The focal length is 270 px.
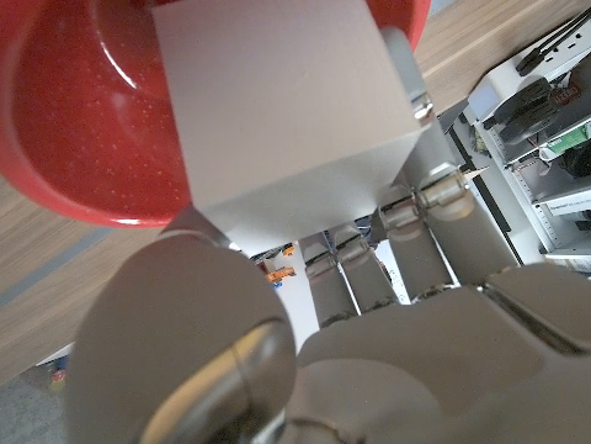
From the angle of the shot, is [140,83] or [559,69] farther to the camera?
[559,69]

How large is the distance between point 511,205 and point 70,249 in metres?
2.334

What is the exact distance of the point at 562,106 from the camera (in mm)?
1581

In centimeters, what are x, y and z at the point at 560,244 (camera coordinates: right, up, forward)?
(178.1, -14.1, 170.1)

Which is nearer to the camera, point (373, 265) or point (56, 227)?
point (373, 265)

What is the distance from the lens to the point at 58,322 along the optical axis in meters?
0.416

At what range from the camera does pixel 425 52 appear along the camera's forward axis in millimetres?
250

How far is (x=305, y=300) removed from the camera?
2.210 m

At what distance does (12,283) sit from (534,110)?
600 millimetres

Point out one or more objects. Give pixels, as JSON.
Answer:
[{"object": "pale grey cube", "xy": [276, 105]}]

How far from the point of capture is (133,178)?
0.457 ft

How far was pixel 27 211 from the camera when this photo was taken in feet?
0.610

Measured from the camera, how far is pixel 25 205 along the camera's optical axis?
181 millimetres

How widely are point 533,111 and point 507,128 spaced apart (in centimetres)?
3.6

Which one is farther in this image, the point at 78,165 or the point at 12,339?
the point at 12,339

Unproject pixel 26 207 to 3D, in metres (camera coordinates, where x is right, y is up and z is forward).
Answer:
(-0.167, 0.008, 0.183)

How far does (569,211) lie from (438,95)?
1.936 meters

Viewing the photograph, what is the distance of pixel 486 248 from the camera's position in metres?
0.080
